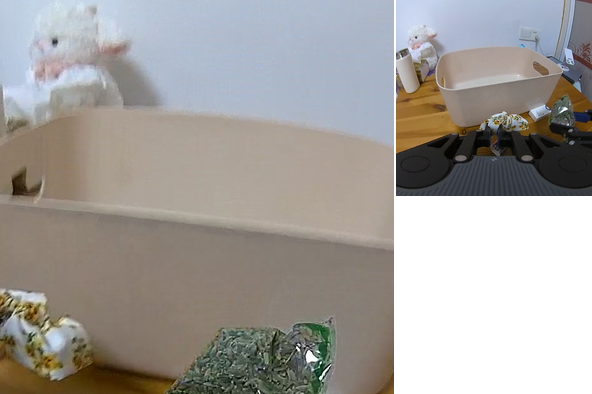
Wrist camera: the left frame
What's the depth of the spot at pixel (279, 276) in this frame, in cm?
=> 21.0 cm
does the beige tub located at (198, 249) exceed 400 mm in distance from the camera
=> No
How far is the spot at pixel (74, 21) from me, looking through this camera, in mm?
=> 602 mm
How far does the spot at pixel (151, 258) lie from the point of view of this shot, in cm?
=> 21.9 cm
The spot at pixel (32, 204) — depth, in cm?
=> 22.2 cm
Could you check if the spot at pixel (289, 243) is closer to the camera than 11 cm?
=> No
